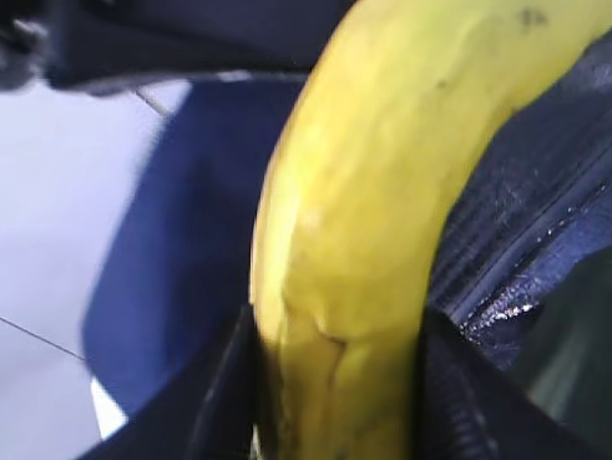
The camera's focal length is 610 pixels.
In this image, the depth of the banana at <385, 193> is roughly 9.0 centimetres.
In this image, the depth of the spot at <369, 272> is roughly 9.2 centimetres.
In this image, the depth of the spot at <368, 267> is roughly 9.2 centimetres.
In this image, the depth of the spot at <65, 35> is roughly 14.0 centimetres.
